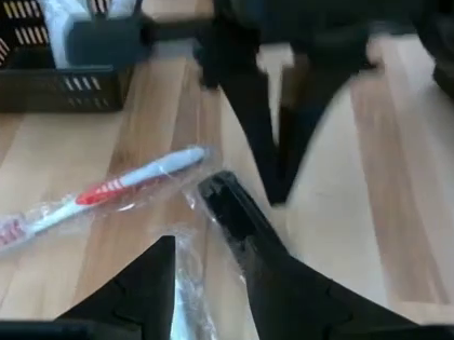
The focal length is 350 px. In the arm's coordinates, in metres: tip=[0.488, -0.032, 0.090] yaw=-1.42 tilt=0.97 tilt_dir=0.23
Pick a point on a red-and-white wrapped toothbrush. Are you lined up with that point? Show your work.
Red-and-white wrapped toothbrush: at (92, 198)
Spot straight below the gripper: (217, 324)
Offset right in the image: about -0.076 m
Offset up in the image: about 0.079 m
Image right, in the arm's axes = (cos(yaw), sin(yaw)) = (cos(-1.42), sin(-1.42)) = (0.150, -0.989)
Image up, in the arm's axes = (-sin(yaw), cos(yaw)) = (0.989, 0.150)
Move = offset right * image right + offset up * image up = -0.076 * (0.150, -0.989) + 0.079 * (0.989, 0.150) = (0.067, 0.087) m
New position = tip + move = (0.488, -0.032) + (0.067, 0.087) = (0.555, 0.055) m
Distance to move = sqrt(0.067^2 + 0.087^2) = 0.110 m
Lined up (within 0.02 m)? 0.110 >= 0.02, so no
